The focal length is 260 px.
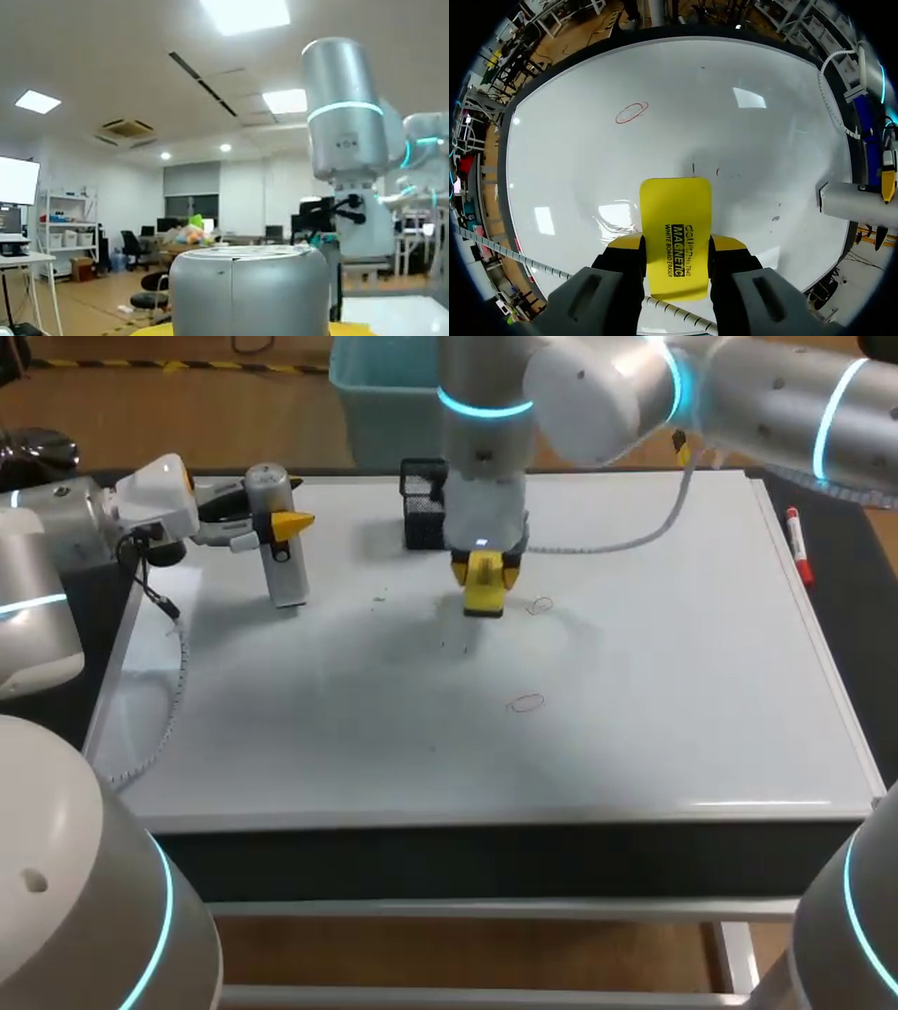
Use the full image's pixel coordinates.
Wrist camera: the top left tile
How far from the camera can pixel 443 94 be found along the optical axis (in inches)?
95.11

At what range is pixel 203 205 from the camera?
18.225ft

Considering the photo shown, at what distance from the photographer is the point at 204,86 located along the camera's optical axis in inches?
121.22

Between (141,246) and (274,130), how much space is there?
3620 mm

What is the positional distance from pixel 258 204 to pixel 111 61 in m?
3.829

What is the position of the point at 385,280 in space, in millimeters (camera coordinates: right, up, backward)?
(2587, -1744, -3364)

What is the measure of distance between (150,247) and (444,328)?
5.613 m

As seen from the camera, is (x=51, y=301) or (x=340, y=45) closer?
(x=340, y=45)

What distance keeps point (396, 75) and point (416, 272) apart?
139.06 inches

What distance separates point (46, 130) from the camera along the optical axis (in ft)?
12.756

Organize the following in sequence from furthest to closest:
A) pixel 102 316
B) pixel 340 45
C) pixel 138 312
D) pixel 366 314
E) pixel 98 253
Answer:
pixel 98 253 → pixel 138 312 → pixel 102 316 → pixel 366 314 → pixel 340 45

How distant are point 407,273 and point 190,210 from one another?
460.8 cm

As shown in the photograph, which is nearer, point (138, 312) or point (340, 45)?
point (340, 45)

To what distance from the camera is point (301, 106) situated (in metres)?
3.508

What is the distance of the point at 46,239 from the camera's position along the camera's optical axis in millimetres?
3445

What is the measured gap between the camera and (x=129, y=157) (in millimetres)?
5499

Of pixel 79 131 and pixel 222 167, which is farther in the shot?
pixel 222 167

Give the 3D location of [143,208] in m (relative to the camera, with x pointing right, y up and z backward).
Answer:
(-1.862, -0.869, -5.794)

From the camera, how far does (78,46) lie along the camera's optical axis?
209.9 cm

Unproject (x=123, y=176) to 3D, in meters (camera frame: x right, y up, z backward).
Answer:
(-2.231, -0.111, -5.474)

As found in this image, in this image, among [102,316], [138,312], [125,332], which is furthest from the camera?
[138,312]

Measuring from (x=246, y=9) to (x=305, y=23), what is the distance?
21.36 inches

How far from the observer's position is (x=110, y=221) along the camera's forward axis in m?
5.019
